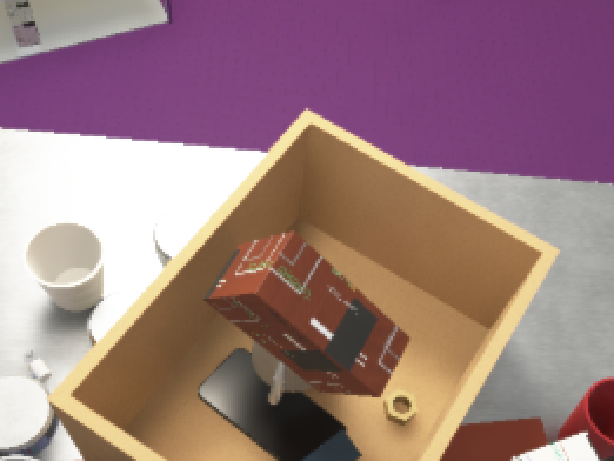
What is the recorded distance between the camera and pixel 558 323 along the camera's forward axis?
2.888ft

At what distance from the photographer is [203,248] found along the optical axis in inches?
27.62

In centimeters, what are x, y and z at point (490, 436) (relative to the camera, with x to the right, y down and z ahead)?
(20.4, 22.8, 78.7)

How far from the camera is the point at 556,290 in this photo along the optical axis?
0.907 metres

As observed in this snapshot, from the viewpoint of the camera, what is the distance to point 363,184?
2.668 feet

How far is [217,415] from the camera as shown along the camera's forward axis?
77.1cm

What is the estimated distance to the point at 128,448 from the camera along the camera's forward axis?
1.892ft

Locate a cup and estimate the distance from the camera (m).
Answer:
(67, 264), 0.852 m

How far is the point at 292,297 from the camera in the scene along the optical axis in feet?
1.959

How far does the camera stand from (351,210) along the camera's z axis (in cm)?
85.7

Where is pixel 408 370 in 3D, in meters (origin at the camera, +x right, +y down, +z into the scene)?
(0.116, 0.160, 0.822)
